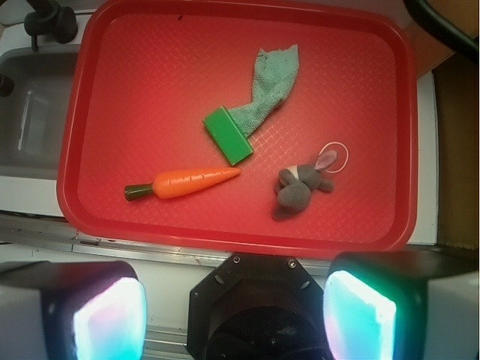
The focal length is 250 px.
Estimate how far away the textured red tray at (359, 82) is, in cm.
29.5
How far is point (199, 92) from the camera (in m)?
0.294
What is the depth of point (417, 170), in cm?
27.7
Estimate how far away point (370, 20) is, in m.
0.289
